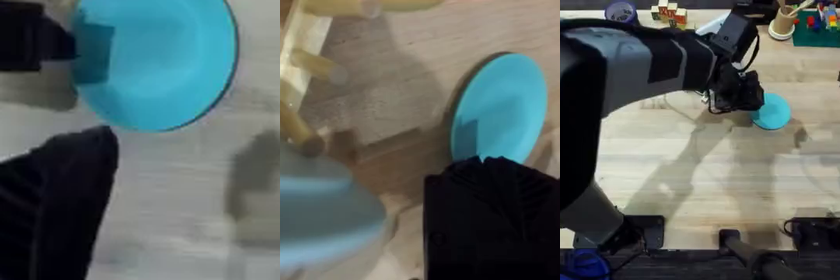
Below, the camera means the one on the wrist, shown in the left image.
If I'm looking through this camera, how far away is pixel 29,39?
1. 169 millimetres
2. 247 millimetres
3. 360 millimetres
3

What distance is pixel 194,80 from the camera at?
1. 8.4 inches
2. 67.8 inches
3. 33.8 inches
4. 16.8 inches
4

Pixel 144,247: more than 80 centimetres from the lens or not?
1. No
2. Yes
1

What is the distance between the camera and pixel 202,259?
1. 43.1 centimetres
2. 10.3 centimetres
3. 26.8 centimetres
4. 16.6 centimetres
1

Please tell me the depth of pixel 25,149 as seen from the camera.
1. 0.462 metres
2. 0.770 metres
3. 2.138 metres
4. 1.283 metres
1

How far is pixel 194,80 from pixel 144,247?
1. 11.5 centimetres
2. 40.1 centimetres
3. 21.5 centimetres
1

